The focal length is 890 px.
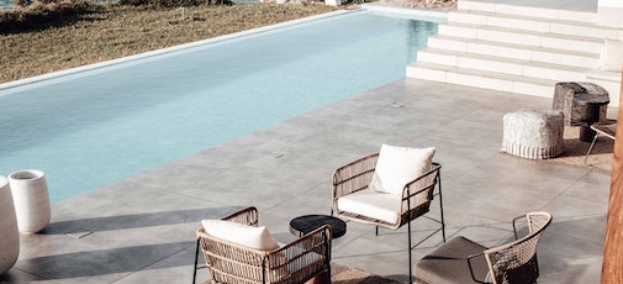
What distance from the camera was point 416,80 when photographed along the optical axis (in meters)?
12.5

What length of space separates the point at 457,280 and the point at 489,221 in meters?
2.21

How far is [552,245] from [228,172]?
3.22 metres

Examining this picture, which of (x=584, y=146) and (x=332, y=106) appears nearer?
(x=584, y=146)

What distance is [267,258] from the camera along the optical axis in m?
4.93

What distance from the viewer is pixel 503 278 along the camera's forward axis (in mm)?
4894

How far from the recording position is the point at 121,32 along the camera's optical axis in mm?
22818

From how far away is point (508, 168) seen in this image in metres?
8.55

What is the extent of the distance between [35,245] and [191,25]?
1747cm

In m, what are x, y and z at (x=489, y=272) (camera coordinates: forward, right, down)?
(5.04, 1.01, 0.74)

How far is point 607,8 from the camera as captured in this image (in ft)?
40.1

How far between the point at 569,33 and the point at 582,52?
540mm

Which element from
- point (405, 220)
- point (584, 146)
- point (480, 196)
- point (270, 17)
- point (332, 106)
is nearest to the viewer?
point (405, 220)

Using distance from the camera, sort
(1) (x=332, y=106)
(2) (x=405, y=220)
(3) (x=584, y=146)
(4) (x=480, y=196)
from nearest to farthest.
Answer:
(2) (x=405, y=220) < (4) (x=480, y=196) < (3) (x=584, y=146) < (1) (x=332, y=106)

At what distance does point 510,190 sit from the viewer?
7.93 meters

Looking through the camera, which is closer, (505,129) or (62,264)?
(62,264)

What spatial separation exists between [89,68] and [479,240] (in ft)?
31.3

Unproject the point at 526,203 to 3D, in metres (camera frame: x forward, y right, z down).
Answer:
(7.63, 1.85, 0.53)

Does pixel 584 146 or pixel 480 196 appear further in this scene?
pixel 584 146

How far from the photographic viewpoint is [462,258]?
5345 mm

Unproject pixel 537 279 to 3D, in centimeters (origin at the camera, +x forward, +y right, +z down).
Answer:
(574, 146, 89)

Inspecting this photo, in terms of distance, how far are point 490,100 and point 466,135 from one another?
183cm

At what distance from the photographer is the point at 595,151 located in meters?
9.02
